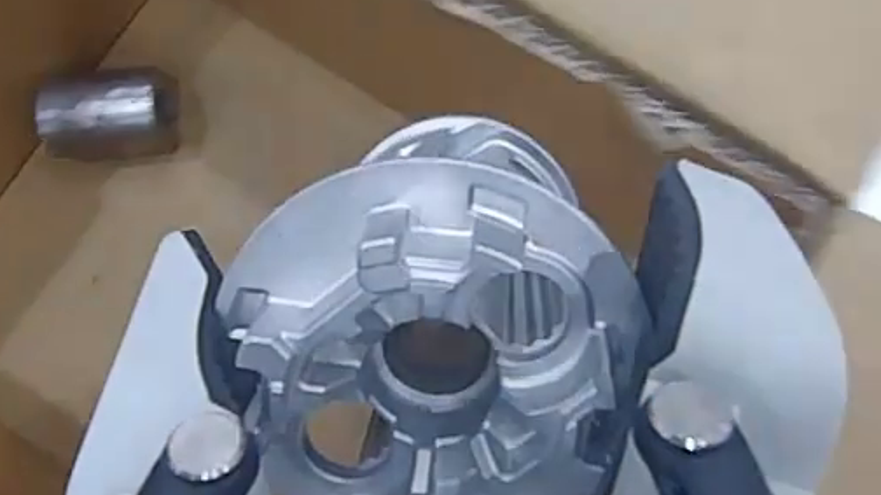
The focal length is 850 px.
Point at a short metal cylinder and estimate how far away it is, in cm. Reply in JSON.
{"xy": [124, 109], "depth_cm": 36.3}
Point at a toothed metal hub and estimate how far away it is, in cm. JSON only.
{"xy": [436, 327], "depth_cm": 11.0}
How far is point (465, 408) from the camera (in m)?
0.11
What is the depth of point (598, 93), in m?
0.25
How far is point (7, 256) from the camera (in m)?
0.38
